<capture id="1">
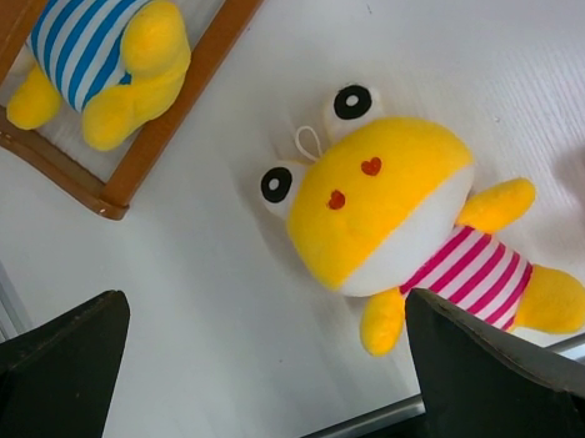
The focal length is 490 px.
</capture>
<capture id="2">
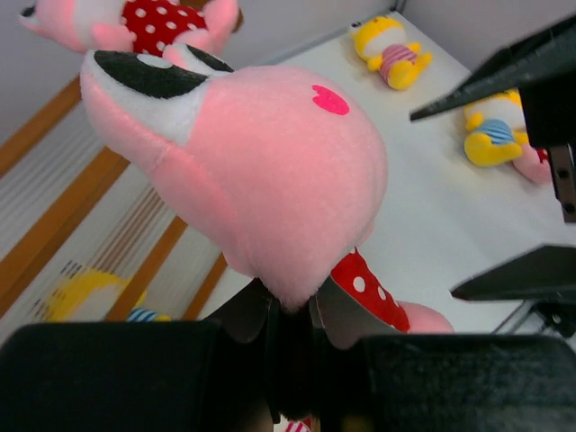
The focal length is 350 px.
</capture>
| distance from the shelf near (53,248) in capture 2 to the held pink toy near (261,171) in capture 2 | 30 cm |
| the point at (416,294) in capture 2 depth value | 60 cm |
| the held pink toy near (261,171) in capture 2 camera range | 9 cm |
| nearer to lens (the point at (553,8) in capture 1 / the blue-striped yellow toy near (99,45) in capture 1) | The blue-striped yellow toy near (99,45) in capture 1 |
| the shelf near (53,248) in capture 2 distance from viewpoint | 31 cm |
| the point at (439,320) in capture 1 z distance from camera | 12 cm |
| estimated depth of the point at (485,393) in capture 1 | 10 cm |
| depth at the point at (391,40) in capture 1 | 35 cm |
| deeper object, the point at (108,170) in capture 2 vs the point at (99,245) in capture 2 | The point at (99,245) in capture 2 |
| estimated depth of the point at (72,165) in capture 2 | 66 cm |
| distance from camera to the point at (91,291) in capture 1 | 39 cm |
